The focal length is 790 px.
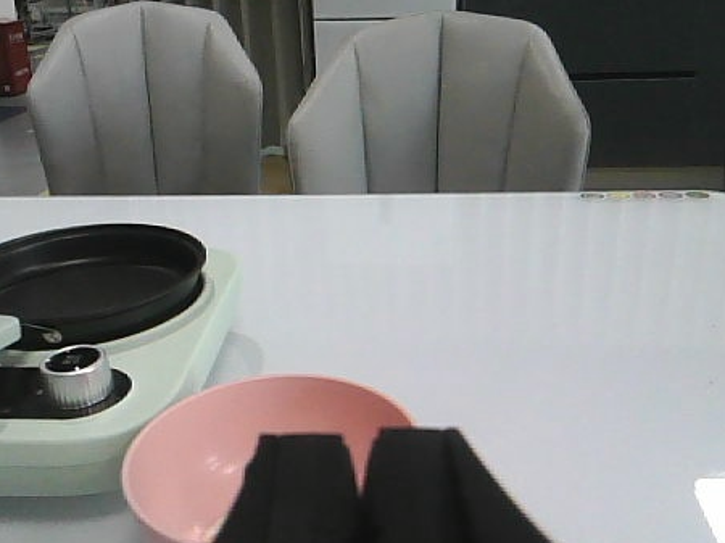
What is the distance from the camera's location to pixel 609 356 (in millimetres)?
543

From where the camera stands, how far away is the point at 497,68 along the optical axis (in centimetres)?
129.2

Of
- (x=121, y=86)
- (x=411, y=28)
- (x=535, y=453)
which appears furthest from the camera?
(x=121, y=86)

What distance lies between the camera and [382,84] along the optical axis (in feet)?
4.334

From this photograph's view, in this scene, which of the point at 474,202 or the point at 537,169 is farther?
the point at 537,169

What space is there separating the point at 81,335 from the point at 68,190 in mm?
1318

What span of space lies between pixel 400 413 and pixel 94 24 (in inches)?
60.96

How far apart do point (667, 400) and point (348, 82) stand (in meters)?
0.927

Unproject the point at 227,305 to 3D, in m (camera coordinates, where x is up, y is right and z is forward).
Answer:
(-0.022, -0.089, 0.522)

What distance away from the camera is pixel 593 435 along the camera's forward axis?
458mm

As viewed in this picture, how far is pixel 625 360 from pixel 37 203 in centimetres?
67.6

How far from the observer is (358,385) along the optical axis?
0.398 m

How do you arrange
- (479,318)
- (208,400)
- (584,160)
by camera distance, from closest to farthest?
(208,400) < (479,318) < (584,160)

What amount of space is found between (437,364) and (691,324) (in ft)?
0.644

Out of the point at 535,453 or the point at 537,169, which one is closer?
the point at 535,453

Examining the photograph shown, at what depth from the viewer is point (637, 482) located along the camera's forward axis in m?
0.418

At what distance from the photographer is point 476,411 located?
484 millimetres

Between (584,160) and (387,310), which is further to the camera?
(584,160)

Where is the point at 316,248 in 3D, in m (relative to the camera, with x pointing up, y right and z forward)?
(0.021, -0.043, 0.744)

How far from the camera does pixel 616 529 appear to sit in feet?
1.267

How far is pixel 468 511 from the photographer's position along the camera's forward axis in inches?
3.57

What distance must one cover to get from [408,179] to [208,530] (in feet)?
3.383

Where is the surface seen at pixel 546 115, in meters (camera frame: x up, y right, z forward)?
(0.242, 0.285, 1.230)
